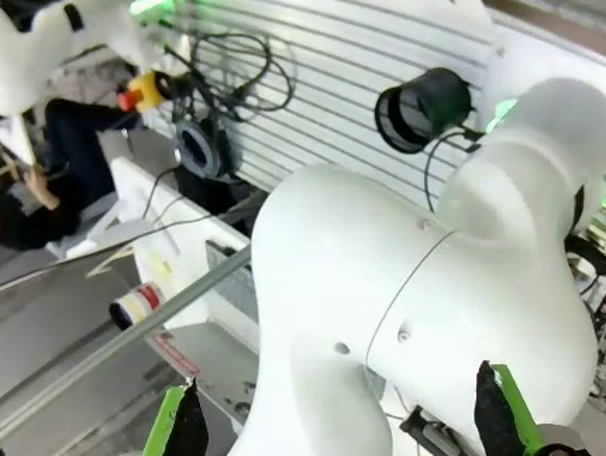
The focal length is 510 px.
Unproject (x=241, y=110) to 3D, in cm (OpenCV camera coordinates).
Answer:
(-11.4, -21.8, 93.7)

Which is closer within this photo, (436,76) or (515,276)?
(515,276)

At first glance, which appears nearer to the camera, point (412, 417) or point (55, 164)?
point (412, 417)

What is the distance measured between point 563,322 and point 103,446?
271.7cm

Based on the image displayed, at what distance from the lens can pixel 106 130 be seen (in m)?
2.251

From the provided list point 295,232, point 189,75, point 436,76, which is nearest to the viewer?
point 295,232

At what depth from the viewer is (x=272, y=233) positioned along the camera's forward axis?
0.329 meters

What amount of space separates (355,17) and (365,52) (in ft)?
0.170

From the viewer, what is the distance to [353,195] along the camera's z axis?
324 millimetres

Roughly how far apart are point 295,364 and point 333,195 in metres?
0.110

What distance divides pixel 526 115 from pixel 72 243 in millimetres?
2299

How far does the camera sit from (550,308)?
276mm

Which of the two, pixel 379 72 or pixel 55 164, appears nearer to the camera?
pixel 379 72

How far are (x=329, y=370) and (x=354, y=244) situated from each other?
8.3 cm

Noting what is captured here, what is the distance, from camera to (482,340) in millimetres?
271

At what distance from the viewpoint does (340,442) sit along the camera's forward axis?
12.09 inches

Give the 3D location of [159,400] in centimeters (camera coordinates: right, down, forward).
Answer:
(-81.5, 95.9, 271.7)

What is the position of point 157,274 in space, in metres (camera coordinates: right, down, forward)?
(-0.371, 0.115, 1.268)

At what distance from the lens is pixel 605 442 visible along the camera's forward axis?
156.3cm

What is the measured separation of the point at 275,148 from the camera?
0.930 meters

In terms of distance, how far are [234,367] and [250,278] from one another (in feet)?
0.771

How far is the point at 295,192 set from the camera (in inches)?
13.12

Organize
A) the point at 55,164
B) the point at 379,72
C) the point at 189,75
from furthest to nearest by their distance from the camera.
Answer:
the point at 55,164 → the point at 189,75 → the point at 379,72
